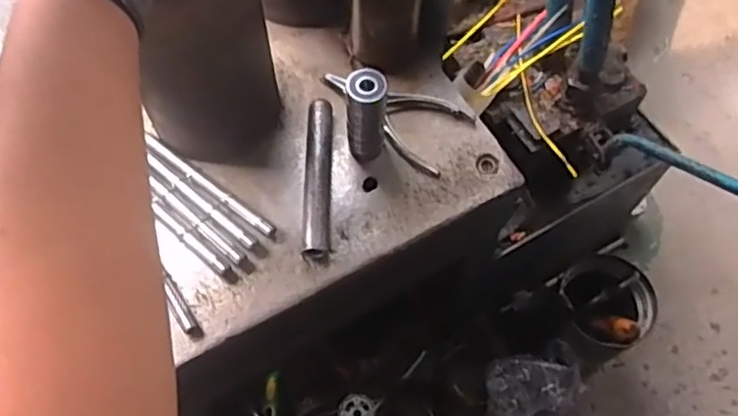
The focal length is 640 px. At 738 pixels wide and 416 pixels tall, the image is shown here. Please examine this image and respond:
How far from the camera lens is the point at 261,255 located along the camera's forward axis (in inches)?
20.06

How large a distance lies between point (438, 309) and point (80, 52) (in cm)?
70.1

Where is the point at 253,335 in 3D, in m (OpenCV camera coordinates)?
(-0.161, 0.178, 0.889)

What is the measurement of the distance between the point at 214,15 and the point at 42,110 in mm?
182

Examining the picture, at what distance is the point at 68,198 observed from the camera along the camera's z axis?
23.8 centimetres

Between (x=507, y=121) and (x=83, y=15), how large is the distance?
19.31 inches

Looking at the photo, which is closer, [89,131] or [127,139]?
[89,131]

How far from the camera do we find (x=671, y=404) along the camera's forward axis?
0.890 meters

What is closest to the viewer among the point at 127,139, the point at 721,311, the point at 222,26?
the point at 127,139

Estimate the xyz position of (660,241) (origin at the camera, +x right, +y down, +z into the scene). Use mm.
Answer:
(457, 53, 1000)

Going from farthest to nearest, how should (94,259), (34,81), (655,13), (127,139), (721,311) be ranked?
(655,13) → (721,311) → (127,139) → (34,81) → (94,259)

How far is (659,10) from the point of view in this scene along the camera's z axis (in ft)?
3.895

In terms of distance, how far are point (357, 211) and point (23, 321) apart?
0.340m

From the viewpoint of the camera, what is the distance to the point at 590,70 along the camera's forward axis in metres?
0.633

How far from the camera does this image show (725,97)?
1.135 metres

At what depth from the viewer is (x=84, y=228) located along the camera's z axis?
235 mm

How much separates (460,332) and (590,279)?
191 mm

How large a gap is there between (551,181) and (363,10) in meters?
0.321

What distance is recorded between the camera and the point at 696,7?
1214mm

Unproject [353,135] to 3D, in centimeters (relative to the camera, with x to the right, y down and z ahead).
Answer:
(-1.3, -6.0, 53.1)

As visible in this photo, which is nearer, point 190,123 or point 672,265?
point 190,123

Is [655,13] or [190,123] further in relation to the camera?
[655,13]

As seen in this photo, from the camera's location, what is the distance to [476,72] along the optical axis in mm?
674
